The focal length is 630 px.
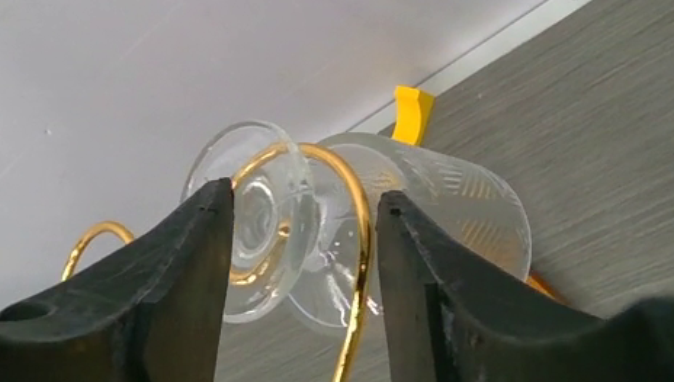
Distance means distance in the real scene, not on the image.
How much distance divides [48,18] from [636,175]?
0.399m

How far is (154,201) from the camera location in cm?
62.8

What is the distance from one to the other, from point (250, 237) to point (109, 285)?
8.1cm

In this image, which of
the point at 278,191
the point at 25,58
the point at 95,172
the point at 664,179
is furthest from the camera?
the point at 95,172

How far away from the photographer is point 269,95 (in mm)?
517

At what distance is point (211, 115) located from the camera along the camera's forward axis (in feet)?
1.703

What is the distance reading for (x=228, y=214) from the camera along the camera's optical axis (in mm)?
134

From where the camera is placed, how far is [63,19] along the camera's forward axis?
0.375 m

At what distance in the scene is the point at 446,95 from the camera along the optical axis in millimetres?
535

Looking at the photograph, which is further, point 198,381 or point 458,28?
point 458,28

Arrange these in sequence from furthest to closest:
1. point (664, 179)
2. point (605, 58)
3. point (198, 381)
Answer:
point (605, 58) → point (664, 179) → point (198, 381)

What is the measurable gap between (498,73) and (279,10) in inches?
7.59

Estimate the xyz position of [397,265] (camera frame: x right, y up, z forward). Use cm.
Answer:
(1.0, -1.3, 11.2)

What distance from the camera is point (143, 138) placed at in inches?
20.51

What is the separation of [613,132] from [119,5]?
0.347 metres

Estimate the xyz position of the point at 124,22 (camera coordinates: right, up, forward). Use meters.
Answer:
(-0.138, 0.109, 0.392)

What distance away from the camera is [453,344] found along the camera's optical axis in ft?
0.216

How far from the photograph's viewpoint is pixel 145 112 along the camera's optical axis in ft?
1.599

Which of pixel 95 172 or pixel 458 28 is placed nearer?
pixel 458 28

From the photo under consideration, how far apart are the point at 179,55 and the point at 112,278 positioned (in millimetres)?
374

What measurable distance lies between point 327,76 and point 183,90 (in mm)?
118

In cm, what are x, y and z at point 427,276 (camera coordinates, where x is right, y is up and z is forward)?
(1.3, -1.2, 9.3)
